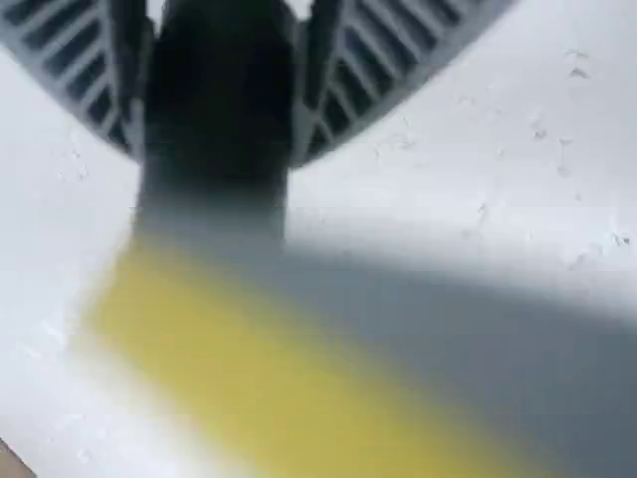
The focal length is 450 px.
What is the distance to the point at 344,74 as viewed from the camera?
9.9cm

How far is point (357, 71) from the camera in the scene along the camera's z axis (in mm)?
99

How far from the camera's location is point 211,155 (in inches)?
4.00

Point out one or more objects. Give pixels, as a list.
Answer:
- sleeve [214, 60]

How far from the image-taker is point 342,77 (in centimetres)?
10.0
